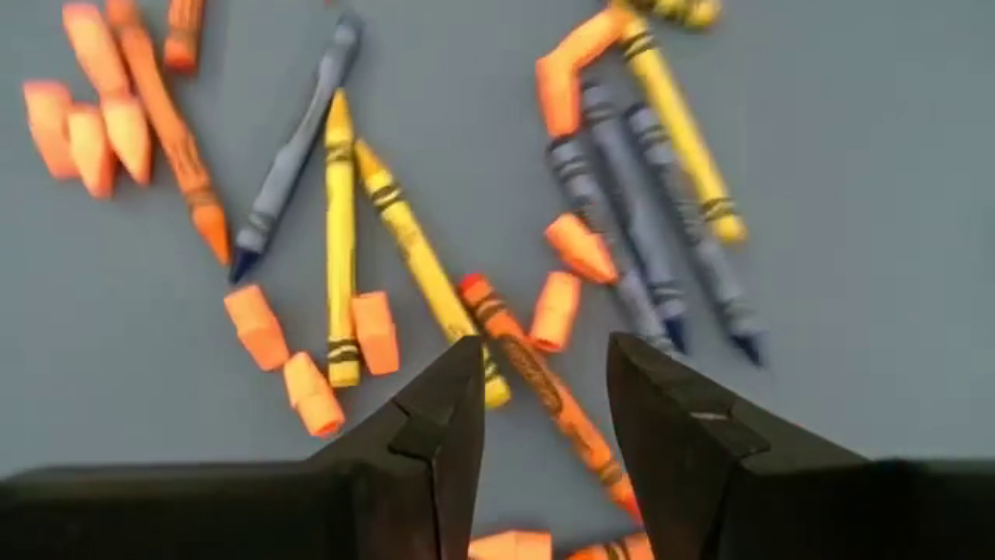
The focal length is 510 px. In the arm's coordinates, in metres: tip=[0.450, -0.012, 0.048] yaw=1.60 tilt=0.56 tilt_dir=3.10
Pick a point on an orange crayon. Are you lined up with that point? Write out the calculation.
Orange crayon: at (521, 361)
Where the gripper would land: (524, 367)
Offset right in the image ~ -0.001 m
Offset up in the image ~ 0.002 m
Image right, in the arm's axes = (cos(yaw), sin(yaw)) = (cos(1.60), sin(1.60)) = (-0.029, 1.000)
Image up, in the arm's axes = (-sin(yaw), cos(yaw)) = (-1.000, -0.029)
Move = offset right * image right + offset up * image up = -0.001 * (-0.029, 1.000) + 0.002 * (-1.000, -0.029) = (-0.002, -0.001) m
New position = tip + move = (0.450, -0.012) + (-0.002, -0.001) = (0.448, -0.013) m
Distance to move = sqrt((-0.002)**2 + (-0.001)**2) = 0.002 m
Lined up (within 0.02 m)? 0.002 < 0.02, so yes
